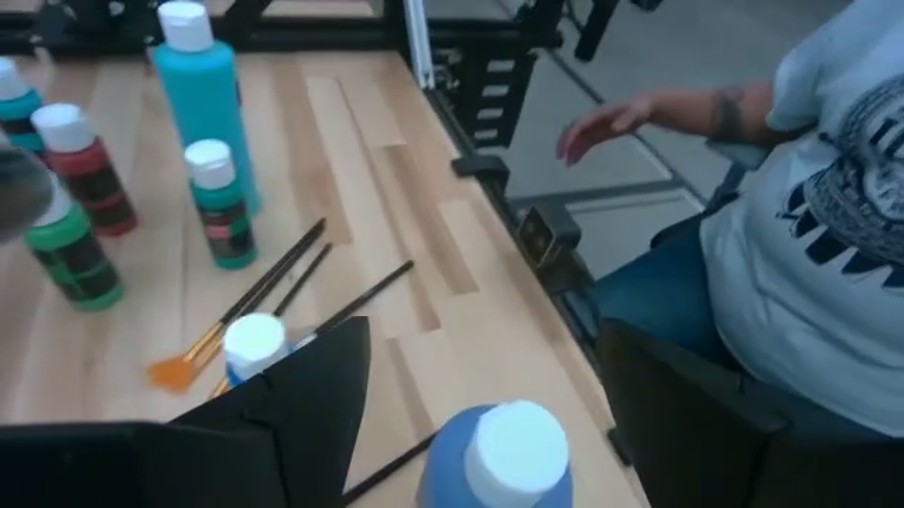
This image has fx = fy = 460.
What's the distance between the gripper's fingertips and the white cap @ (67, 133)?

0.346 meters

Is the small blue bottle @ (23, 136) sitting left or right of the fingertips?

left

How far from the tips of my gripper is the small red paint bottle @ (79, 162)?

0.351 meters

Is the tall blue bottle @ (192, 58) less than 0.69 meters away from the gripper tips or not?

yep

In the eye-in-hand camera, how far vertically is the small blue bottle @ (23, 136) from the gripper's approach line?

0.025 meters up

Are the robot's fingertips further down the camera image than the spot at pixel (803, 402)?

nope

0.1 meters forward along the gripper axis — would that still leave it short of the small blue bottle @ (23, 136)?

yep

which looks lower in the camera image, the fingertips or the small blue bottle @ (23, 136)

the fingertips

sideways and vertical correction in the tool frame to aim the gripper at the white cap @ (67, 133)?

0.269 meters left; 0.031 meters up

